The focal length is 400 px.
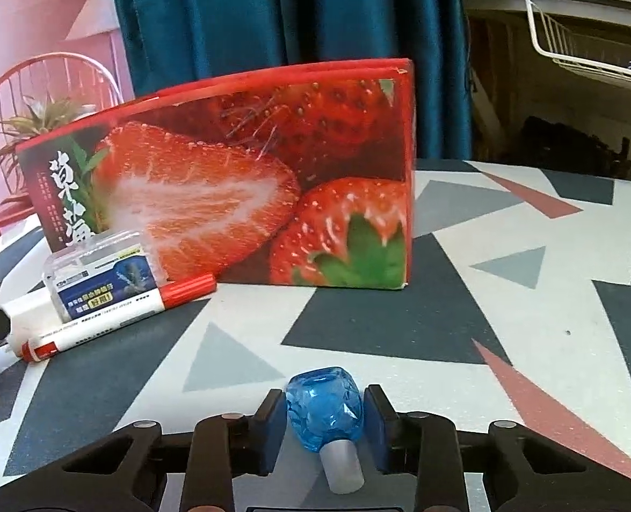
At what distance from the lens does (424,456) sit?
0.072 metres

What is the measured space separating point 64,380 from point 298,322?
15.0 centimetres

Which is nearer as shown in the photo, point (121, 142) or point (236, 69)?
point (121, 142)

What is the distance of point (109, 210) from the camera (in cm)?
26.3

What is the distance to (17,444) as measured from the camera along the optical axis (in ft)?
0.517

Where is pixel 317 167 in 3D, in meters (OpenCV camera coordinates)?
(0.001, -0.048, 0.215)

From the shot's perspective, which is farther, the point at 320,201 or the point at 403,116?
the point at 320,201

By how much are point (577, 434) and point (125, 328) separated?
26.3 centimetres

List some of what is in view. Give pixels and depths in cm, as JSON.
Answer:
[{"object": "small blue faceted bottle", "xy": [325, 407], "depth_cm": 13.0}]

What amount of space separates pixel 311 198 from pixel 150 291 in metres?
0.119

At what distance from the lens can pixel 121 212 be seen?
0.857 feet

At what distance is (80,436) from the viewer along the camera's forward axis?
0.537ft

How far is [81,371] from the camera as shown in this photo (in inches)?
8.16

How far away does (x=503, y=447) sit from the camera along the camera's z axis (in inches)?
2.76

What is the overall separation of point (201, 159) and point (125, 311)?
106 millimetres

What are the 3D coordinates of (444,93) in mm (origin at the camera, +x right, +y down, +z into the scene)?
(182, -238, 527)

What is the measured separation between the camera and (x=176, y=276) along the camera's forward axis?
27.8cm

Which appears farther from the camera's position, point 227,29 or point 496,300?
point 227,29
